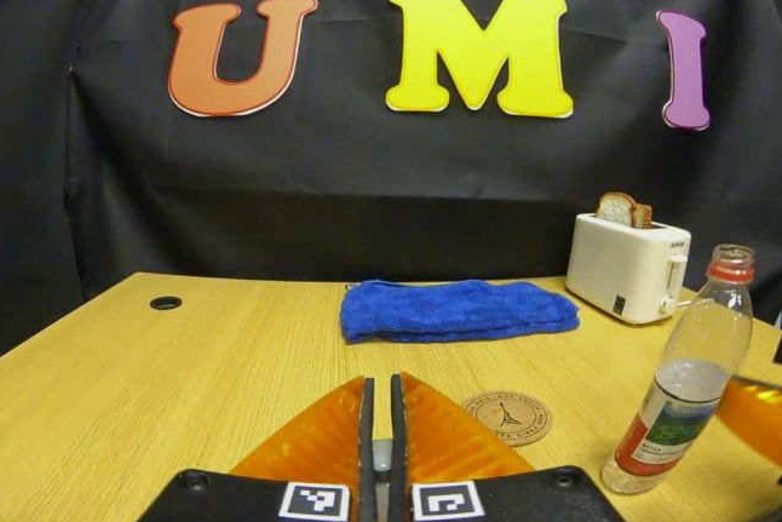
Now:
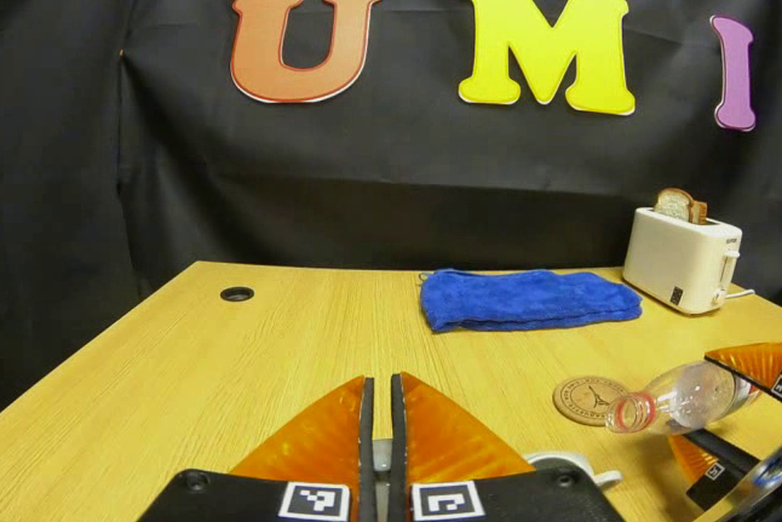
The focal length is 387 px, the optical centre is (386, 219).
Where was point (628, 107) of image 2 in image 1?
[566, 109]
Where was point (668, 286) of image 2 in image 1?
[610, 294]
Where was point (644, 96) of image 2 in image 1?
[583, 97]
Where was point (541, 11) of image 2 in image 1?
[473, 15]
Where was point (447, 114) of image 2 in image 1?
[375, 123]
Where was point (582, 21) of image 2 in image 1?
[516, 23]
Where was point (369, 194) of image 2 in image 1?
[297, 205]
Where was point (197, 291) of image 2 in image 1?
[129, 300]
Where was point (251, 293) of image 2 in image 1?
[179, 303]
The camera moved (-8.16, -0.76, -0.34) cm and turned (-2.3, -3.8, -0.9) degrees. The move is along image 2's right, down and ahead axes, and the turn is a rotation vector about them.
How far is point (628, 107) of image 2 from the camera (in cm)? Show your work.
Same point in image 1: (566, 109)
Lens distortion: too large to triangulate
Estimated depth ≈ 59.9 cm
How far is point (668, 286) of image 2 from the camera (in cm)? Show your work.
Same point in image 1: (610, 294)
Lens distortion: too large to triangulate
Estimated depth ≈ 49.9 cm
